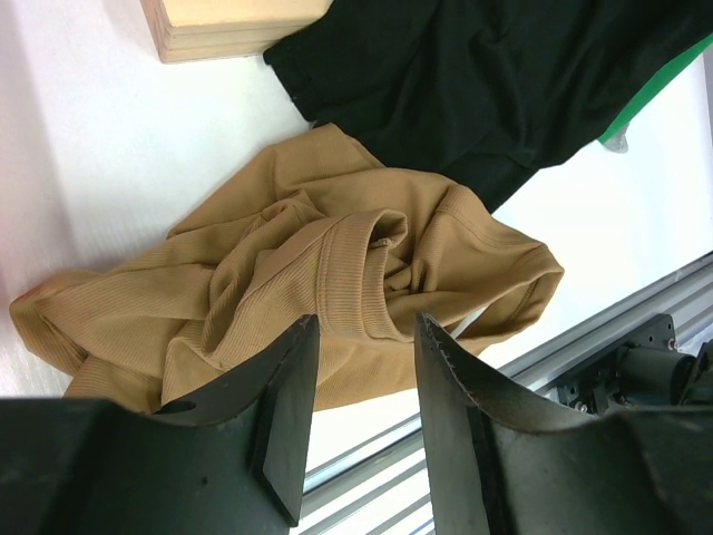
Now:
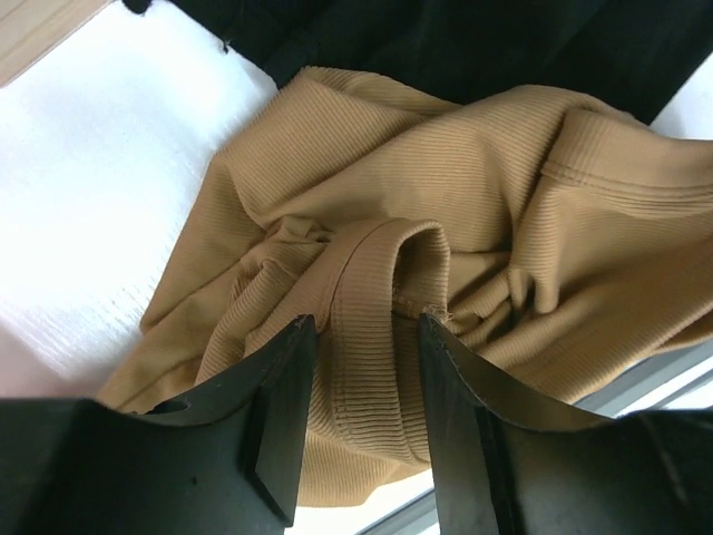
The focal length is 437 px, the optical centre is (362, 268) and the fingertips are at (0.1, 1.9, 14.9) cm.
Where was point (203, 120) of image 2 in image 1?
[265, 128]
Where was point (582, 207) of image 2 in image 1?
[454, 232]
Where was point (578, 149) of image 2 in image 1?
[457, 200]
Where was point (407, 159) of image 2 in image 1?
[373, 182]
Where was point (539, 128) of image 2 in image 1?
[437, 189]
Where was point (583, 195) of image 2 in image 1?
[456, 225]
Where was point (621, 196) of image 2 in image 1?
[471, 231]
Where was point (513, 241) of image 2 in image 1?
[416, 249]
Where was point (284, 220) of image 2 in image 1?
[302, 190]
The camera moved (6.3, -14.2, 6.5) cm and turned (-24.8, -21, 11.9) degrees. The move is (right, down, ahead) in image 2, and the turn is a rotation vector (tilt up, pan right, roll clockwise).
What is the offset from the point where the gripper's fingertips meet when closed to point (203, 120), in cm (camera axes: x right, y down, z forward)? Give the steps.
Match in image 1: (265, 128)
Lens distortion: small
With the camera's turn undone = (265, 128) rotated by (24.8, 21, -11.9) degrees = (368, -110)
Shift in y = -110 - 120 = -230 px
Pixels from centre = -110 - 268 = -378 px
Depth = (focal length * move down - pixels from centre * move ahead) / shift = (437 * (-14.2) - (-378) * 6.5) / (-230) = (-6205.4 - (-2457)) / (-230) = -3748.4 / (-230) = 16.3 cm
Right of the camera = (x - centre x) * depth / focal length = (203 - 362) * 16.3 / 437 = -5.9 cm
Down from the camera = (y - centre y) * depth / focal length = (120 - 268) * 16.3 / 437 = -5.5 cm
Offset = (right, down, depth) - fingertips = (-5.9, -5.5, 16.3) - (0.1, 1.9, 14.9) = (-6.0, -7.4, 1.4) cm
Is that point where the fingertips would close? no
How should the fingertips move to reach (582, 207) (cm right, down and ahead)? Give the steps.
Match in image 1: (454, 232)
Lens distortion: small
With the camera's turn undone = (454, 232) rotated by (24.8, 21, -11.9) degrees = (643, -56)
Shift in y = -56 - 207 = -263 px
Pixels from centre = -56 - 268 = -324 px
Depth = (focal length * move down - pixels from centre * move ahead) / shift = (437 * (-14.2) - (-324) * 6.5) / (-263) = (-6205.4 - (-2106)) / (-263) = -4099.4 / (-263) = 15.6 cm
Right of the camera = (x - centre x) * depth / focal length = (582 - 362) * 15.6 / 437 = 7.9 cm
Down from the camera = (y - centre y) * depth / focal length = (207 - 268) * 15.6 / 437 = -2.2 cm
Offset = (right, down, depth) - fingertips = (7.9, -2.2, 15.6) - (0.1, 1.9, 14.9) = (7.8, -4.1, 0.7) cm
Is that point where the fingertips would close? no
